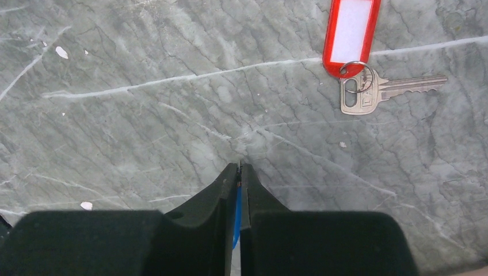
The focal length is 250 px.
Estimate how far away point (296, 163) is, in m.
0.151
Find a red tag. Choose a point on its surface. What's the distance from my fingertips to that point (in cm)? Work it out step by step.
Where the fingertips would meet: at (238, 168), depth ~ 14.9 cm
Red tag: at (353, 17), depth ~ 11.9 cm
Forward = object depth - fingertip depth = 11.9 - 14.9 = -3.0 cm
Right of the fingertips ~ 5.6 cm
Down from the fingertips ~ -7.6 cm
Total distance = sqrt(forward**2 + right**2 + down**2) = sqrt((-3.0)**2 + 5.6**2 + (-7.6)**2) = 9.9 cm
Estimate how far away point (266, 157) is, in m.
0.152
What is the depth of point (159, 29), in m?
0.134
